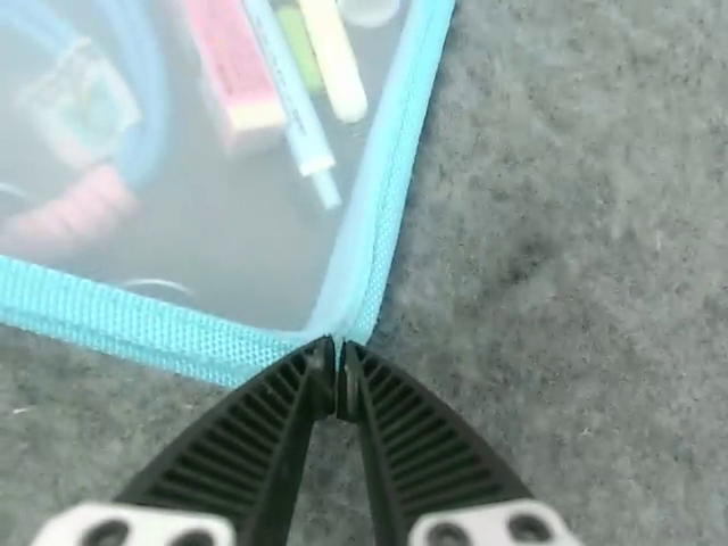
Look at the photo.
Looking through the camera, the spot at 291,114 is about 15 cm away.
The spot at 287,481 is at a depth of 10 cm.
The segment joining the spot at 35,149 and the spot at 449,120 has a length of 12 cm.
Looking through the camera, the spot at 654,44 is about 20 cm away.
